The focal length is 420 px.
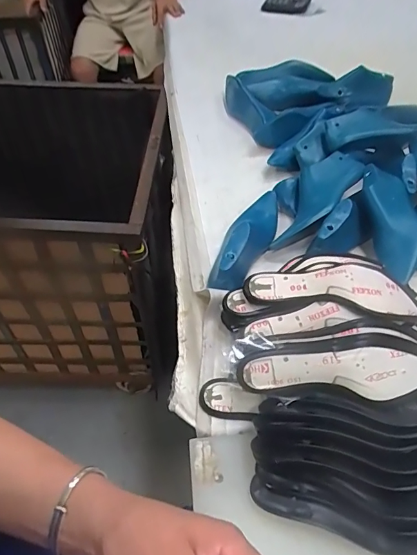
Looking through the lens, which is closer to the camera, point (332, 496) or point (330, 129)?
point (332, 496)

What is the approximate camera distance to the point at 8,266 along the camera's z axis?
36.56 inches

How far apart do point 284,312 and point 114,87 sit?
3.345 ft

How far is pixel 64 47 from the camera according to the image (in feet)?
6.84

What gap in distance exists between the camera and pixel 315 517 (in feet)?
1.46

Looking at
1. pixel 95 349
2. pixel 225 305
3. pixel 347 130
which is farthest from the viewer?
pixel 95 349

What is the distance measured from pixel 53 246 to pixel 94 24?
162.9 centimetres

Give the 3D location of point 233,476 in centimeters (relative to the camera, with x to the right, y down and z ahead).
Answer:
(3.0, 23.5, 49.3)

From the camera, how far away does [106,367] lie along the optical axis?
1.25 metres

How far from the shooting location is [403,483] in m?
0.43

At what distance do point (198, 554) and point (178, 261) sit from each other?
0.54m

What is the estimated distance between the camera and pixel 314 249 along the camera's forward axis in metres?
0.68

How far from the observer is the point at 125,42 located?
2123 mm

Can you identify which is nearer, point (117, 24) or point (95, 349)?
point (95, 349)

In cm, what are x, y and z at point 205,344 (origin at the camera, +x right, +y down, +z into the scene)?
(-0.4, 9.8, 61.1)

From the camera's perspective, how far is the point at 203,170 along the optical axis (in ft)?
2.98

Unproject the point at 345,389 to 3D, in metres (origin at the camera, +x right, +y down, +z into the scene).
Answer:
(0.156, 0.127, 0.476)

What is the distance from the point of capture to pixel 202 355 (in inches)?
23.75

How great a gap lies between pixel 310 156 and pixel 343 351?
0.51 meters

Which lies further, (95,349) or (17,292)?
(95,349)

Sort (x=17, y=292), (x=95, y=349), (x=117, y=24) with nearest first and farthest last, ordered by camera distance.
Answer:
(x=17, y=292)
(x=95, y=349)
(x=117, y=24)

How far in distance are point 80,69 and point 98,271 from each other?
167.9 cm

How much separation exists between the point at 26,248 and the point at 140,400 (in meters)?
0.74
